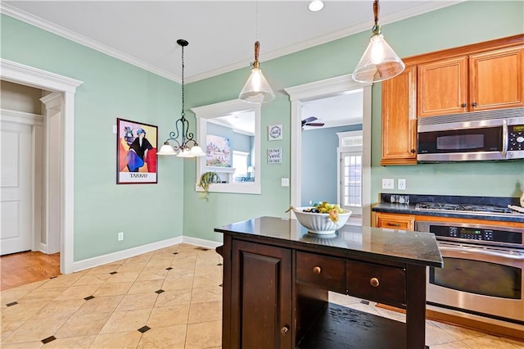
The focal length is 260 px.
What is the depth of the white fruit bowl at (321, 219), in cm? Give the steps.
Endpoints: (292, 211), (351, 215)
Real size ≈ 33.6 cm
Size in pixels = √((351 − 292)² + (215 − 211)²) = 59 px
Distance from the camera = focal length × real size / size in pixels = 260 × 33.6 / 59 = 148.1 cm
